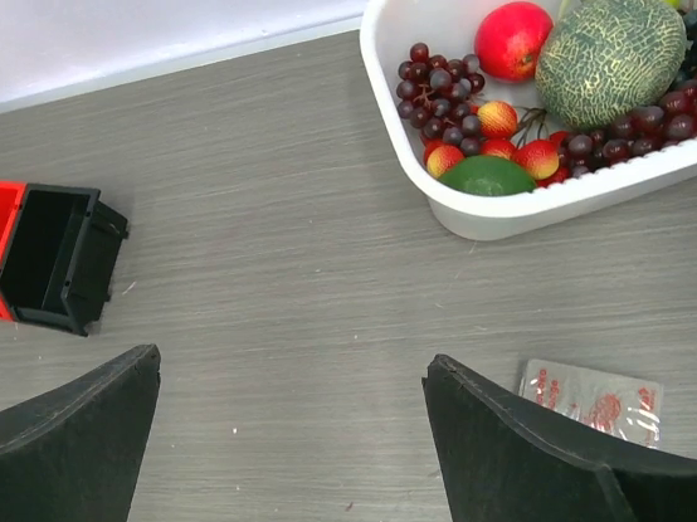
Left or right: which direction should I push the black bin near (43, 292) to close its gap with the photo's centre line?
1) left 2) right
2
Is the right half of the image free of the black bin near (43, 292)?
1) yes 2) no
1
